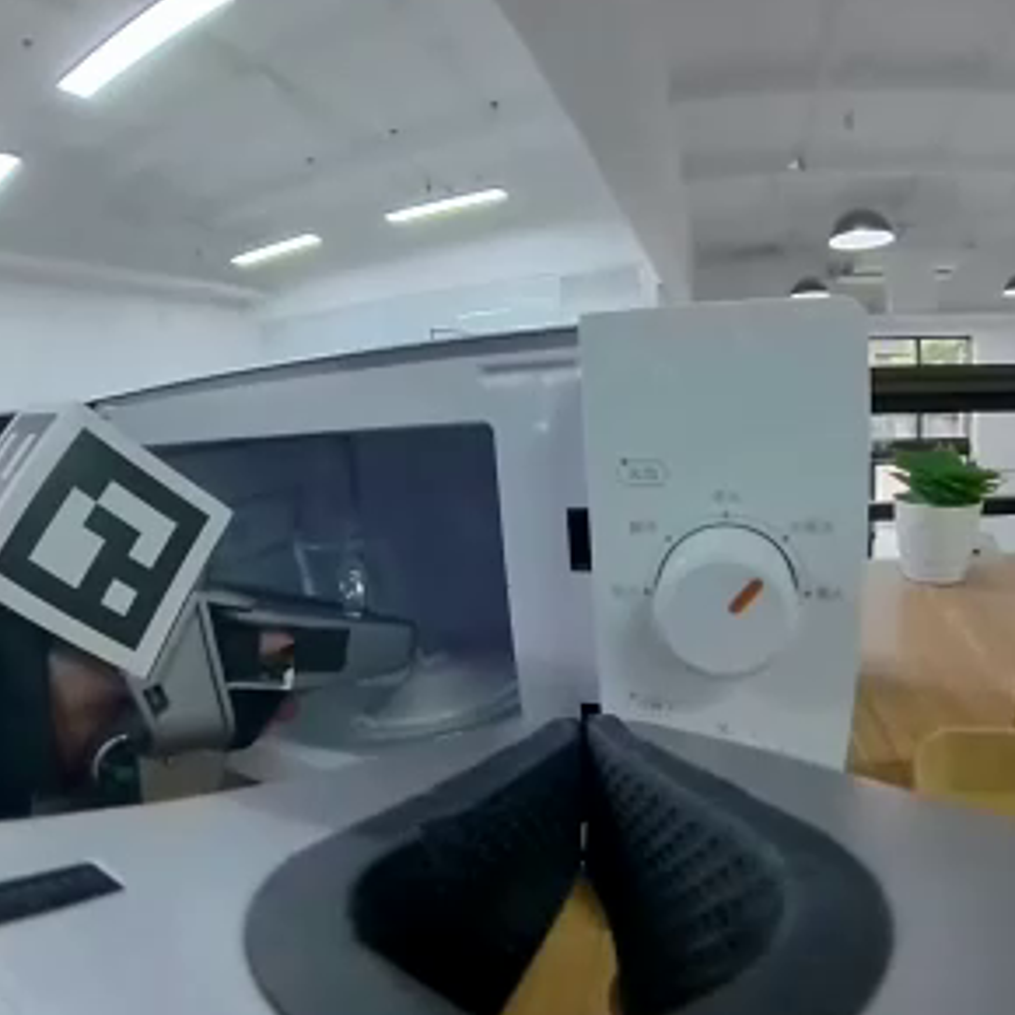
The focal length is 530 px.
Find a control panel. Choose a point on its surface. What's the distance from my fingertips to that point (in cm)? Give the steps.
Where the fingertips would meet: at (548, 702), depth ≈ 10.7 cm
Control panel: at (719, 551), depth ≈ 13.8 cm
Ahead = object depth - fingertip depth = 13.8 - 10.7 = 3.1 cm
Right of the fingertips ≈ 4.4 cm
Down from the fingertips ≈ -2.7 cm
Total distance = sqrt(ahead^2 + right^2 + down^2) = sqrt(3.1^2 + 4.4^2 + (-2.7)^2) = 6.0 cm
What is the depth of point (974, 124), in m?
4.053
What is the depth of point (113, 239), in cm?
435.5
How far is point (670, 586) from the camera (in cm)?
13.9
